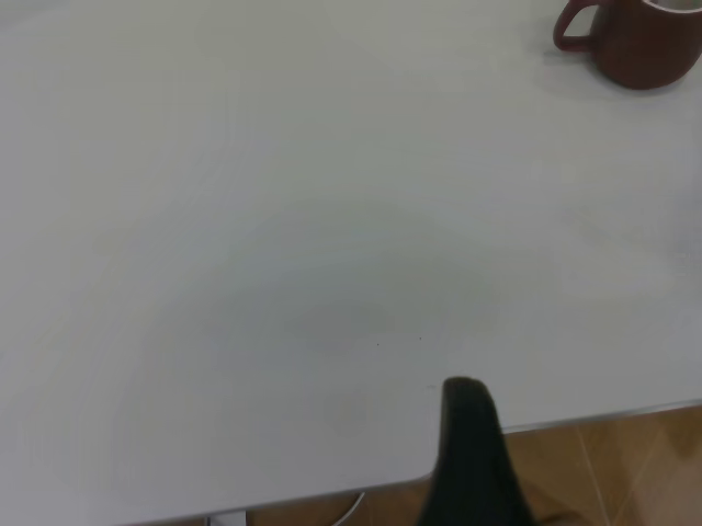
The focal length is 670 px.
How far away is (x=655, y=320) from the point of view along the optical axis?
49.7 cm

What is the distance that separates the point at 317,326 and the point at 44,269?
0.219 meters

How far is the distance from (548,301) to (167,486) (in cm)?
30.2

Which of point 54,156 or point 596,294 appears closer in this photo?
point 596,294

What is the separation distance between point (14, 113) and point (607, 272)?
1.680 feet

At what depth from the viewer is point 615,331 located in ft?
1.622

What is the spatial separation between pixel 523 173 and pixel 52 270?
0.382m

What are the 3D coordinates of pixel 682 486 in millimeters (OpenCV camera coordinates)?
(633, 422, 1327)

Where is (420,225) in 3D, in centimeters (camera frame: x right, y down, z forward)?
(4.9, -3.7, 53.5)

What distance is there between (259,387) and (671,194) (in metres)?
0.356

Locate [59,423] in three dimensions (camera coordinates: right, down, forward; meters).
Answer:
(-0.211, 0.108, 0.479)

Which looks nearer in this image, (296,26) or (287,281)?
(287,281)

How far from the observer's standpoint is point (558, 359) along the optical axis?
1.597 ft

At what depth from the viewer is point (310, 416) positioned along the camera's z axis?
1.560ft

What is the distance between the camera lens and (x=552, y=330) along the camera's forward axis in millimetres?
496

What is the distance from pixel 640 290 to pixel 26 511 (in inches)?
18.12

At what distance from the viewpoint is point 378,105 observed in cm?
58.2

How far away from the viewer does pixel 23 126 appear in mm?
584

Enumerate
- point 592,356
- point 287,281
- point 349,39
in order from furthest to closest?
point 349,39 > point 287,281 > point 592,356

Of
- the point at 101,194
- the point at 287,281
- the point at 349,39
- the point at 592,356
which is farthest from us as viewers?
the point at 349,39

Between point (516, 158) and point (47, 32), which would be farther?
point (47, 32)

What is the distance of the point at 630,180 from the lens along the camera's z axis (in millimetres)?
546

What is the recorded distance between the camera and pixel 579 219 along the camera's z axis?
53.2 cm
